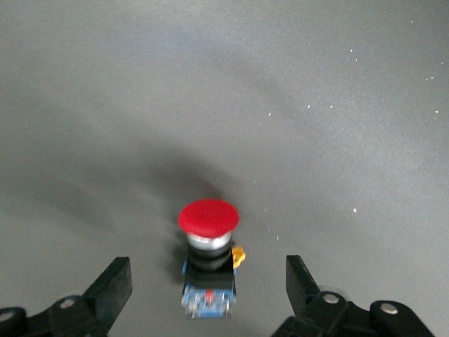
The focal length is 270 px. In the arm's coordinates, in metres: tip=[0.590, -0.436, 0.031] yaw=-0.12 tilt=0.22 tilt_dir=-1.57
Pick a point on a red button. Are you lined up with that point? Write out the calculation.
Red button: pixel (208, 217)
Where the gripper would land: (210, 262)
Offset right in the image ≈ 0.000 m
Offset up in the image ≈ 0.030 m
Image right, in the arm's axes = (cos(yaw), sin(yaw)) = (cos(-0.12), sin(-0.12)) = (0.993, -0.120)
Image up, in the arm's axes = (-sin(yaw), cos(yaw)) = (0.120, 0.993)
Move = offset right × image right + offset up × image up = 0.000 × (0.993, -0.120) + 0.030 × (0.120, 0.993) = (0.004, 0.030) m
Target = tip + move = (0.590, -0.436) + (0.004, 0.030) = (0.594, -0.406) m
Length of the move = √(0.004² + 0.030²) = 0.030 m
Lined up (within 0.02 m)? 0.030 ≥ 0.02, so no
